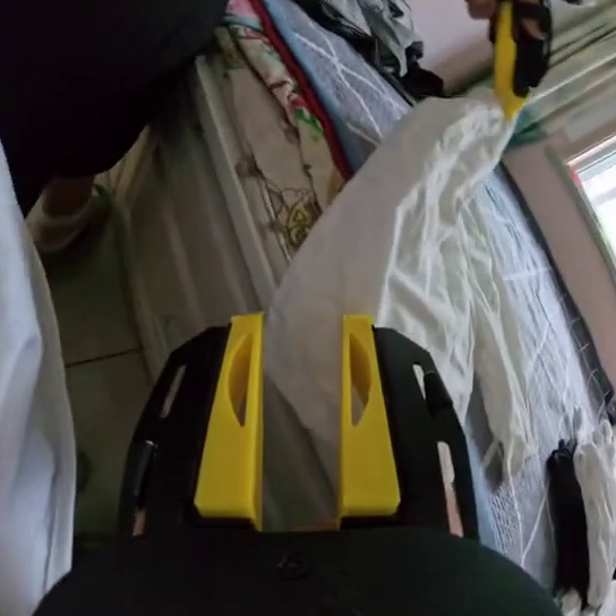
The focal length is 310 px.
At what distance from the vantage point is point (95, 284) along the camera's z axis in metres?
0.572

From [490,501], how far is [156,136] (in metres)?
0.615

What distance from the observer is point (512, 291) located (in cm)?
56.7

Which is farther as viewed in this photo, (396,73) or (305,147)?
(396,73)

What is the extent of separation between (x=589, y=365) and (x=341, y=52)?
6.864ft

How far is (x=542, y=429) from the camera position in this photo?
1.403 feet

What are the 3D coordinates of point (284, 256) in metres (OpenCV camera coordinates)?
(-0.017, -0.037, 0.227)

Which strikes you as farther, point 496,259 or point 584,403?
point 584,403

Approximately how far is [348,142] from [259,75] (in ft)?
0.385

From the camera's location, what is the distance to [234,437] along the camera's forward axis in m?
0.071

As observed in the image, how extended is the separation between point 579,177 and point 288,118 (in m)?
2.076

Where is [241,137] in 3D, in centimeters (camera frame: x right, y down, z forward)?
(-6.0, -15.4, 26.2)

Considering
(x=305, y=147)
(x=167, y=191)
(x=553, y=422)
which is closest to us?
(x=305, y=147)

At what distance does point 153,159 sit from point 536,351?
2.573ft

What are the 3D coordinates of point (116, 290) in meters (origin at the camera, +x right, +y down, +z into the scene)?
(-0.406, -0.041, 0.602)

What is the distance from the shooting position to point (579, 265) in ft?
4.785

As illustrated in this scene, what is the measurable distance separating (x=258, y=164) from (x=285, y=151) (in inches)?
1.07

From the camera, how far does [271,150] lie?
0.252m

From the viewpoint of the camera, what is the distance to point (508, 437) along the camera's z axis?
274 millimetres

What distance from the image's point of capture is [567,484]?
1.253ft

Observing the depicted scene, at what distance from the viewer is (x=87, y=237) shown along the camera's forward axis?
546mm

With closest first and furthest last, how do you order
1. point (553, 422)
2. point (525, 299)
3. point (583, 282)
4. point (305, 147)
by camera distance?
point (305, 147), point (553, 422), point (525, 299), point (583, 282)

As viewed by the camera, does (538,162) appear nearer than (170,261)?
No
